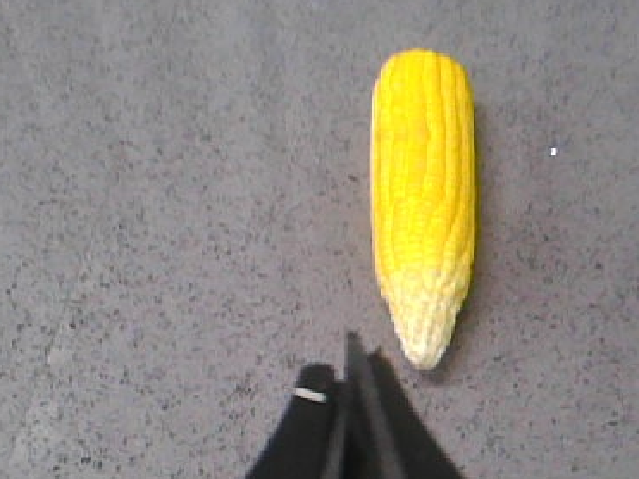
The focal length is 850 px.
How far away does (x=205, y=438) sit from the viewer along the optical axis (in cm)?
33.1

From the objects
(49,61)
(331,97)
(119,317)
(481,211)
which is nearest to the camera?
(119,317)

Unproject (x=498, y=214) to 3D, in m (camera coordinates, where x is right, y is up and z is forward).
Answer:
(0.087, 0.012, 0.409)

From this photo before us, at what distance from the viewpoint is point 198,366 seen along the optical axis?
354 mm

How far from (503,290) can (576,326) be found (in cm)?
3.4

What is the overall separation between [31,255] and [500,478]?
231 millimetres

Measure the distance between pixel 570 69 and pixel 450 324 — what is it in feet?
0.734

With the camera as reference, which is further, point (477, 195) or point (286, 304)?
point (477, 195)

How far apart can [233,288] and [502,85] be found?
206 mm

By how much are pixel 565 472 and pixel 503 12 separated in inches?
12.51

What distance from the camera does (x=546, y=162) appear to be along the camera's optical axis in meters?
0.433

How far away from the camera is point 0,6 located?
1.820 ft

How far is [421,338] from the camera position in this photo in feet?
1.070

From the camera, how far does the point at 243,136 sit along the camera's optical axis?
45.5cm

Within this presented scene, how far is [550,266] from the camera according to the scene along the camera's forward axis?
15.17 inches

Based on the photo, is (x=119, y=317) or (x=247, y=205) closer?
(x=119, y=317)

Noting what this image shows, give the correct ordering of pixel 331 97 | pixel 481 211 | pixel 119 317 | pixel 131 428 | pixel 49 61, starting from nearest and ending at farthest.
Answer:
pixel 131 428, pixel 119 317, pixel 481 211, pixel 331 97, pixel 49 61

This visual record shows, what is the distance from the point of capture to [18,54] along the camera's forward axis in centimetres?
51.6

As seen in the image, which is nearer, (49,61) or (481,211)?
(481,211)

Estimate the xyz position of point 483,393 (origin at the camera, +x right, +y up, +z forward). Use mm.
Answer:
(65, -61, 340)

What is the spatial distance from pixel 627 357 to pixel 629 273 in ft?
0.154

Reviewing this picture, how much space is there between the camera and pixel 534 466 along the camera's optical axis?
0.319 m

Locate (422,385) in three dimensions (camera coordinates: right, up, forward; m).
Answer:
(0.042, -0.058, 0.344)
